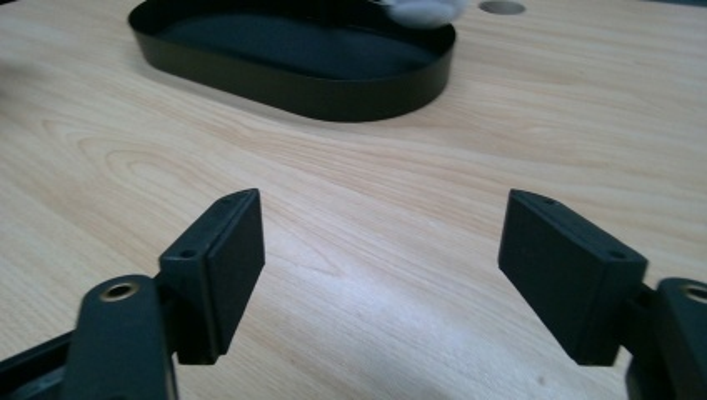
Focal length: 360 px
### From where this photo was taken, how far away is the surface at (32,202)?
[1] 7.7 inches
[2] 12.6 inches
1

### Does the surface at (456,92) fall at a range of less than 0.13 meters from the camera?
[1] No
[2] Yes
1

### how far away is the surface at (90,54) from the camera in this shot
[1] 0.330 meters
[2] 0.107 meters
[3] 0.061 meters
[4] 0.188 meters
1

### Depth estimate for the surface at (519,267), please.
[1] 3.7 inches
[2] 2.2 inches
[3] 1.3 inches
1

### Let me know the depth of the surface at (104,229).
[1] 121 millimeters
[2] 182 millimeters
2

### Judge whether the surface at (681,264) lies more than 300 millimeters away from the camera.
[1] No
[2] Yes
1

